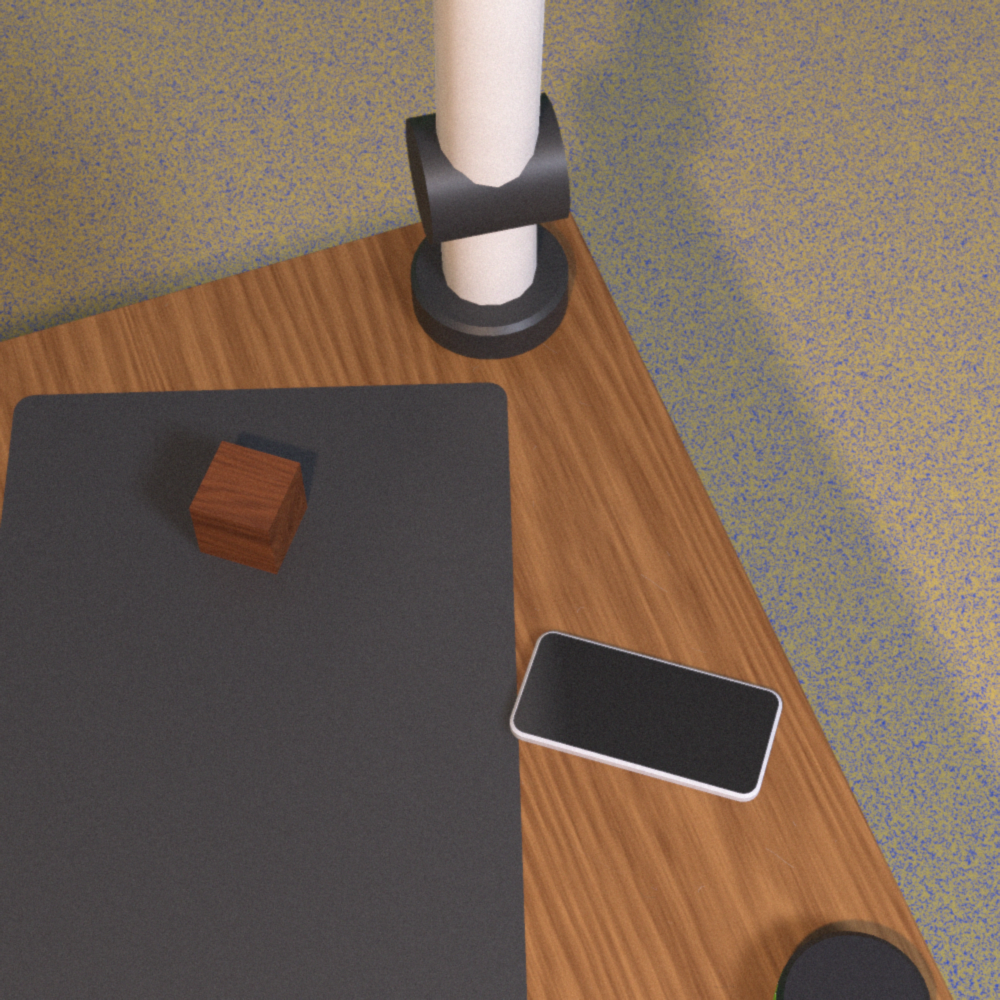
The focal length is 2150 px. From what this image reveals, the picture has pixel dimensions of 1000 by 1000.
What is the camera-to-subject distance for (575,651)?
131.2 cm

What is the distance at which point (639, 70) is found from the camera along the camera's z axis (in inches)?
105.51

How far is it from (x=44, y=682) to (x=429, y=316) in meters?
0.347

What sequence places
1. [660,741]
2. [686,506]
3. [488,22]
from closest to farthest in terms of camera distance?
[488,22]
[660,741]
[686,506]

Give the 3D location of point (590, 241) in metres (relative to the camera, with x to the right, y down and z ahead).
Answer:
(0.107, -0.306, 2.537)

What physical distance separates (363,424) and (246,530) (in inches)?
5.31

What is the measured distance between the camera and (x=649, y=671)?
1.304 m

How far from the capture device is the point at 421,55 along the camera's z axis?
106.20 inches

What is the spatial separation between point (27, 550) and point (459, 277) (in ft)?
1.080

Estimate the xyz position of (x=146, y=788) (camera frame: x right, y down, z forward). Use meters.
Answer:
(-0.210, 0.172, 1.276)

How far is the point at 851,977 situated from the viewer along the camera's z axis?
1.175m

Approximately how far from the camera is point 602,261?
8.271ft

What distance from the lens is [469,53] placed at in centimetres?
120.2

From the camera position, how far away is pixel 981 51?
8.825 ft

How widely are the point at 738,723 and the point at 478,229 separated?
0.345 meters

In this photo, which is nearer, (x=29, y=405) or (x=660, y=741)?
(x=660, y=741)
